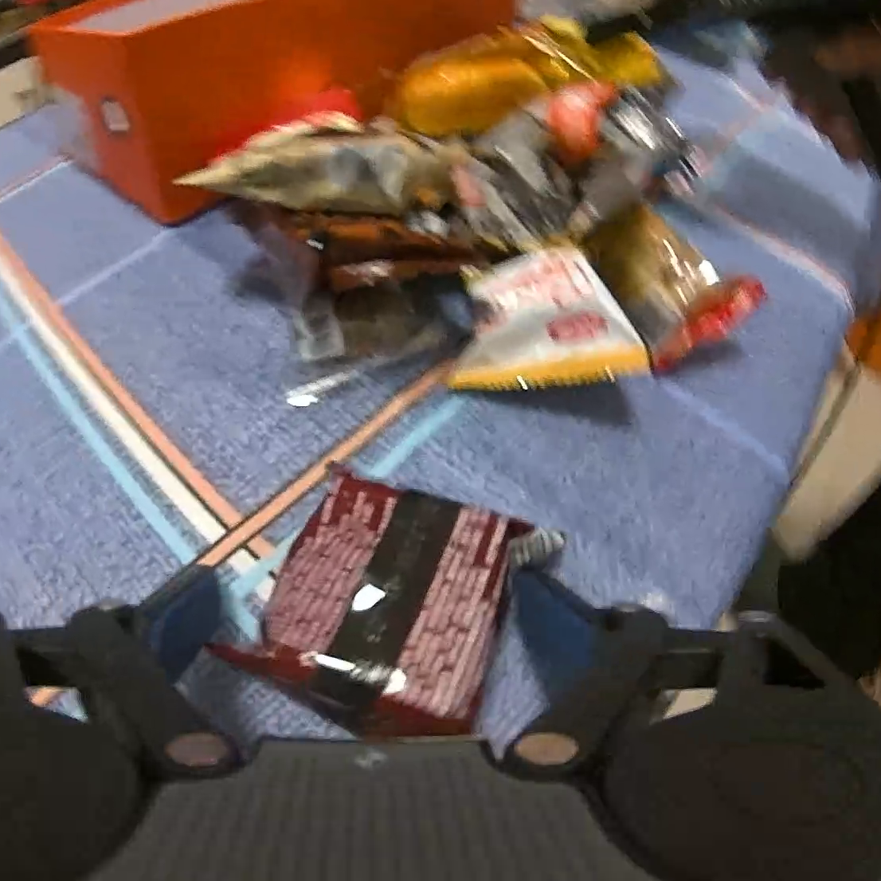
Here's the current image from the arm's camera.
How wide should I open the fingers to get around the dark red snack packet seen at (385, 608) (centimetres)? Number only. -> 5.4
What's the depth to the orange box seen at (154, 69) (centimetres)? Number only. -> 20.2
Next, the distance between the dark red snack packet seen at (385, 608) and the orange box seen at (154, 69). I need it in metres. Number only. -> 0.225
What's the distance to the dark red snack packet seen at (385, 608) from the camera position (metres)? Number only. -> 0.135
